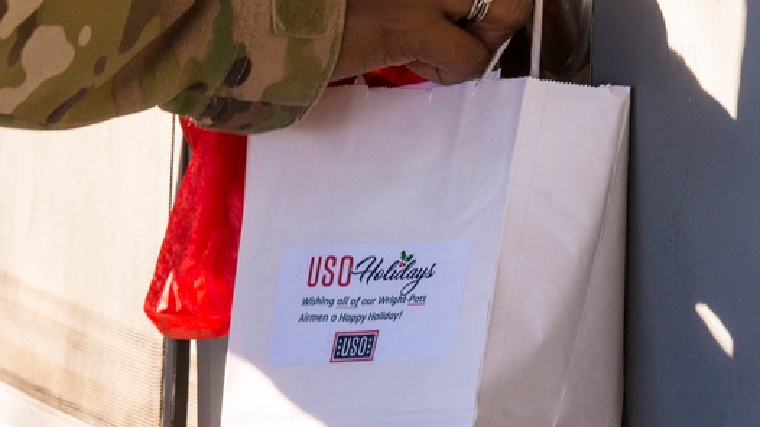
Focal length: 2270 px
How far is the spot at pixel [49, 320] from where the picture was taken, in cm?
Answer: Around 143.6 cm
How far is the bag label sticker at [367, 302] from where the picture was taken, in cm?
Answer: Around 106.7 cm
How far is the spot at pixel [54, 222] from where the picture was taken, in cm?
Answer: Around 142.7 cm
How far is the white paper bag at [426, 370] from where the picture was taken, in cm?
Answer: Around 104.0 cm
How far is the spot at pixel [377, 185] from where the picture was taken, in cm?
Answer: Around 108.2 cm
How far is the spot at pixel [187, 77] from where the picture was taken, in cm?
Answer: Around 105.8 cm
